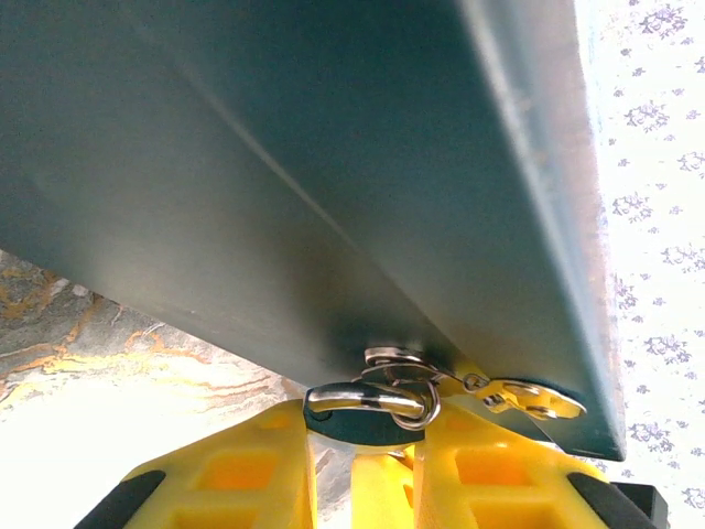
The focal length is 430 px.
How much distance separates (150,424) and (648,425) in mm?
634

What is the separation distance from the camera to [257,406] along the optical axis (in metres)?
0.147

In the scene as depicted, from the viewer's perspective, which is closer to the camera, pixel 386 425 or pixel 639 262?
pixel 386 425

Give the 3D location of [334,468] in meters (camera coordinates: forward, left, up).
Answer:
(0.187, 0.010, -0.089)

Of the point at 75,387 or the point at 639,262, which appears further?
the point at 639,262

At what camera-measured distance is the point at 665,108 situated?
0.538m

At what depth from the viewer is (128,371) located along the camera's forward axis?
0.111 meters

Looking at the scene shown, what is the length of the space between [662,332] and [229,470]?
626 millimetres

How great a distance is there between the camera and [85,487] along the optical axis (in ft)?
0.351

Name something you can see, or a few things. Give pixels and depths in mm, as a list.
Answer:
- metal hasp (397, 358): 81 mm
- thin silvery shackle (372, 399): 75 mm

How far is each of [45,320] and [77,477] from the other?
0.136ft

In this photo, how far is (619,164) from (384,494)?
60.1 centimetres

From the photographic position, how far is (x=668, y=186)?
21.18 inches

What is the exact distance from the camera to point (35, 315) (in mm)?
93

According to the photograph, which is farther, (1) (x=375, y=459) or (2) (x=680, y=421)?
(2) (x=680, y=421)

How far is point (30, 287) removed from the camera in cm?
9.2

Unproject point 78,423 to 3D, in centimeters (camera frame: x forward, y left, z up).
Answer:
(10.4, 6.8, -3.8)

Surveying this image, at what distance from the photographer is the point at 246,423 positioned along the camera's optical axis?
0.078m
